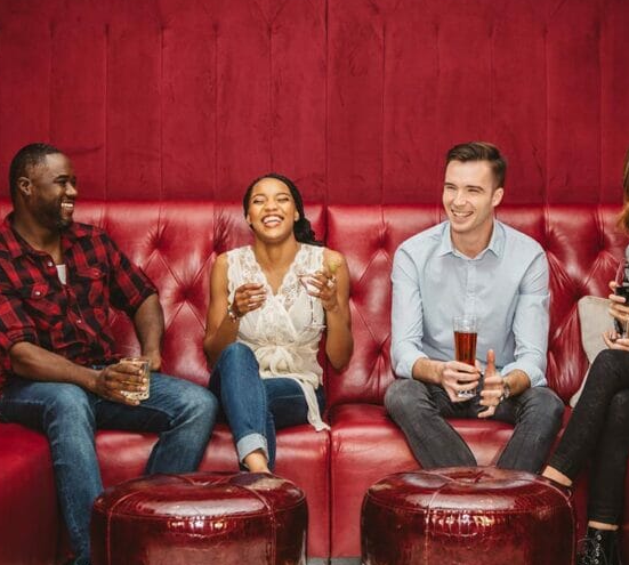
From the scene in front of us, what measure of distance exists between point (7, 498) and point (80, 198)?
5.70 ft

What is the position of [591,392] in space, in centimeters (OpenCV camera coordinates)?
(71, 28, 254)

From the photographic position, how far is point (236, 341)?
9.58 feet

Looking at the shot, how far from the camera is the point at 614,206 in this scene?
3369 millimetres

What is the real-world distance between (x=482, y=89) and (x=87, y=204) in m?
1.50

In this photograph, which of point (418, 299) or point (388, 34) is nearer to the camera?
point (418, 299)

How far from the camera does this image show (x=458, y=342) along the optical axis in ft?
8.18

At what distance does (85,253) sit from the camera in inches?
122

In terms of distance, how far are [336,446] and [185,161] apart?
4.65 ft

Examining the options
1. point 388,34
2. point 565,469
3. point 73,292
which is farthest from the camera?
point 388,34

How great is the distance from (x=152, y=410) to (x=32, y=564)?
21.1 inches

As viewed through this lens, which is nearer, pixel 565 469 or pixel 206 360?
pixel 565 469

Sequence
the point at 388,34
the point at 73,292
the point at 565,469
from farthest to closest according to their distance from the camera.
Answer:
the point at 388,34 > the point at 73,292 > the point at 565,469

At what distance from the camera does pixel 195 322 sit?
10.7 feet

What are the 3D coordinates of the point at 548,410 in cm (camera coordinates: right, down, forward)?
(63, 35, 268)

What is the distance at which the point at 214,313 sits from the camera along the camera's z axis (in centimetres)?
309

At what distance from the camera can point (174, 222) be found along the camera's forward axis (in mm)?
3337

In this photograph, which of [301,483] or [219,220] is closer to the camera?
[301,483]

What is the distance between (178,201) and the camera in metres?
3.41

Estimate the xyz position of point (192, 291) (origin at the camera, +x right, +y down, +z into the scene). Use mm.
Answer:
(-402, 30, 3290)

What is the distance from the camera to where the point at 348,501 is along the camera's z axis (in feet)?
9.08

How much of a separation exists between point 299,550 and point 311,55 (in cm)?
216

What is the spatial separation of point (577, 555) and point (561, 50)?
1.96 m
